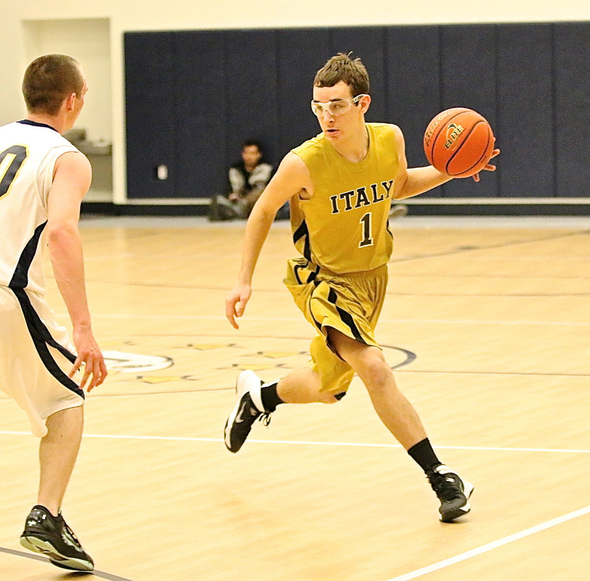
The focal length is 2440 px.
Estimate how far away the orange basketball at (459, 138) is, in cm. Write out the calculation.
Edges: (423, 142), (494, 142)
True size: about 26.5 cm
Apparent size = 494 - 423 = 71 px
Depth = focal length * true size / apparent size = 2440 * 26.5 / 71 = 910.7 cm
